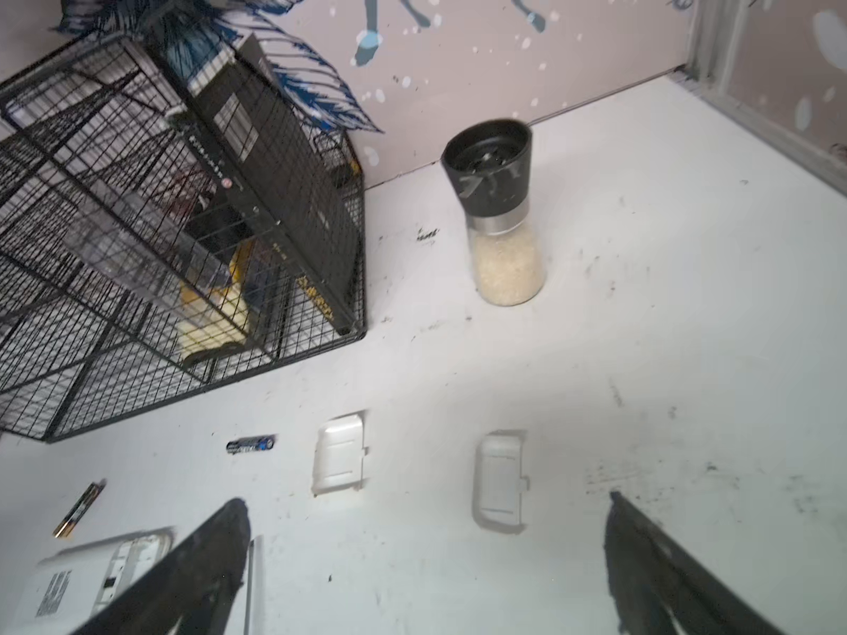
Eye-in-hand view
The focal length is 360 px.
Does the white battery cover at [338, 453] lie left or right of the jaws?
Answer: left
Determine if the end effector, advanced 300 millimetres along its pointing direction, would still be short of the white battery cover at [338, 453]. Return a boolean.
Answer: False
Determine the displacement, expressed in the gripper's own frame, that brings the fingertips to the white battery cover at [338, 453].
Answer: 69 millimetres left; 135 millimetres down; 146 millimetres forward
